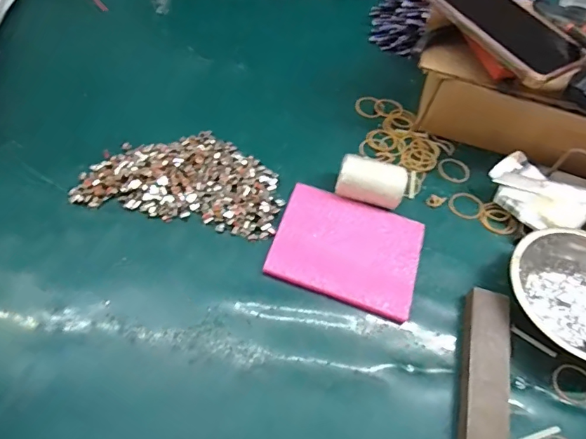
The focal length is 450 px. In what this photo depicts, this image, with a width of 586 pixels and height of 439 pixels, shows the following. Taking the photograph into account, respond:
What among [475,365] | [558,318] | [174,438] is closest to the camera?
[174,438]

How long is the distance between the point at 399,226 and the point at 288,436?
223mm

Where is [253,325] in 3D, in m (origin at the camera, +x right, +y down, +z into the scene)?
(-0.035, 0.094, 0.395)

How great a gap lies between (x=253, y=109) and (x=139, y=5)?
249 millimetres

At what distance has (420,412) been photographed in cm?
37.7

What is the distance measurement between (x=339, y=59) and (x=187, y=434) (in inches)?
19.60

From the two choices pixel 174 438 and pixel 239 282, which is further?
pixel 239 282

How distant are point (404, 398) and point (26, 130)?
46.0cm

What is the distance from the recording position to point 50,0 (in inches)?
23.41

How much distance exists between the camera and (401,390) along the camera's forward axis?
1.258ft

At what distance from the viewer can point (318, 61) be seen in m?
0.615

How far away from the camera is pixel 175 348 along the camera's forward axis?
14.89 inches

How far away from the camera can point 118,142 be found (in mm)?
483

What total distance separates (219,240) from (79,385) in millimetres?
174

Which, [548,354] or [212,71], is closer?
[548,354]

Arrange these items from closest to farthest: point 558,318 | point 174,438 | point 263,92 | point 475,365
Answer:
1. point 174,438
2. point 475,365
3. point 558,318
4. point 263,92

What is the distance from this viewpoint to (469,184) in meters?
0.515

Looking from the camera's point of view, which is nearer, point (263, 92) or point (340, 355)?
point (340, 355)

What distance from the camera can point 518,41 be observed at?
47.5cm

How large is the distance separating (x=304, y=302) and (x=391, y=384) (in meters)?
0.099

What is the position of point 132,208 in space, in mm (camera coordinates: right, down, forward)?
(-163, -11, 442)

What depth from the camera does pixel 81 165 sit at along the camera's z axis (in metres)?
0.462

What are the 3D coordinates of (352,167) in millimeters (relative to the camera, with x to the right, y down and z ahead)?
(59, -52, 457)
